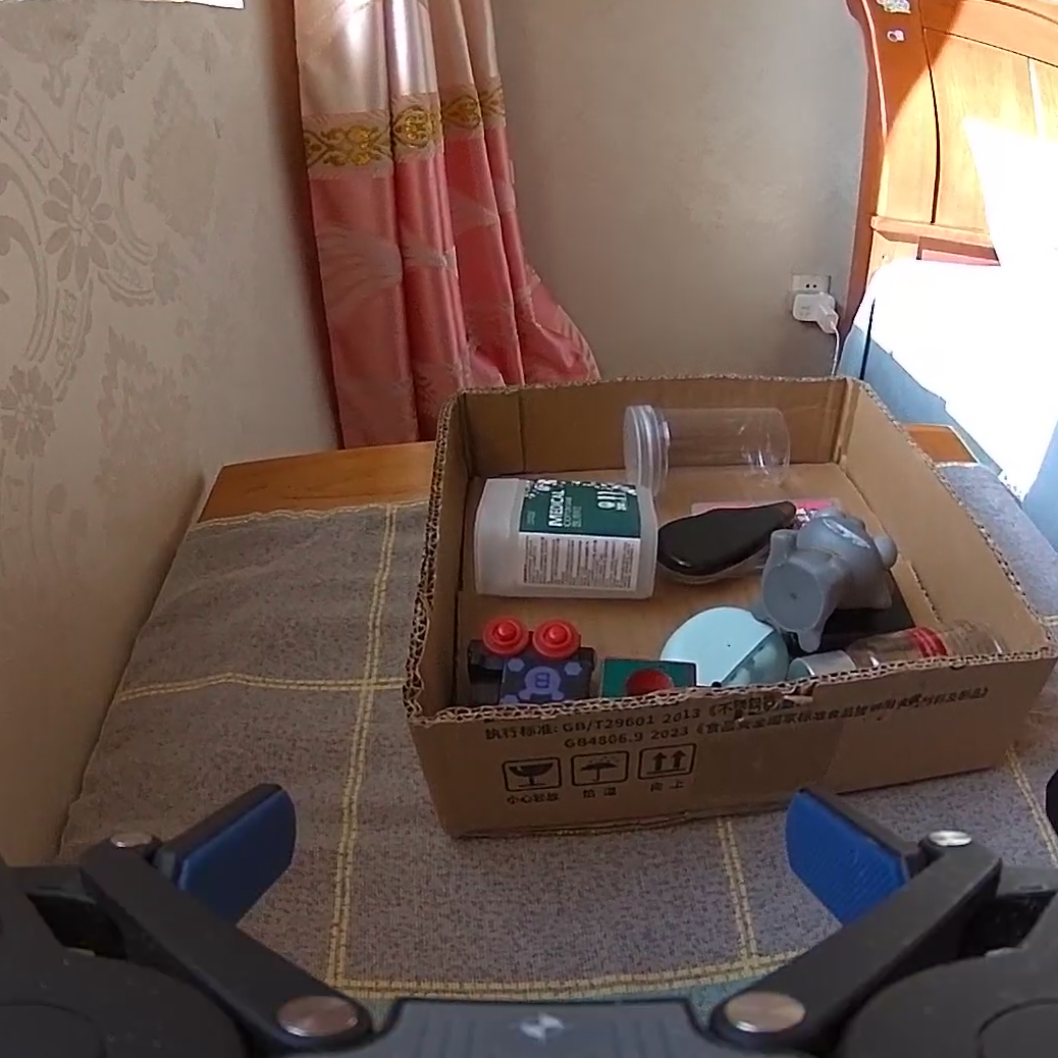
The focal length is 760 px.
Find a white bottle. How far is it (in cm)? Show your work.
Position in the image: (546, 537)
Edges: (474, 536), (655, 540)
Apparent size = sqrt((655 - 474)**2 + (540 - 536)**2) = 181 px
Physical size ~ 8.1 cm
Depth = focal length * physical size / apparent size = 760 * 8.1 / 181 = 34.0 cm
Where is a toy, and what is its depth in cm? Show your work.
Position in the image: (518, 666)
Edges: (467, 660), (594, 660)
Apparent size = 594 - 467 = 127 px
Physical size ~ 5.2 cm
Depth = focal length * physical size / apparent size = 760 * 5.2 / 127 = 31.1 cm
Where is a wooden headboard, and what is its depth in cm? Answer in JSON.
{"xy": [959, 45], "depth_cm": 94.6}
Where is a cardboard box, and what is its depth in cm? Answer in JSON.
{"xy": [733, 748], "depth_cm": 26.4}
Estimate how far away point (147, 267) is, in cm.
41.2
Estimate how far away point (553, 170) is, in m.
1.234
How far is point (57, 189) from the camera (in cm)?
29.3
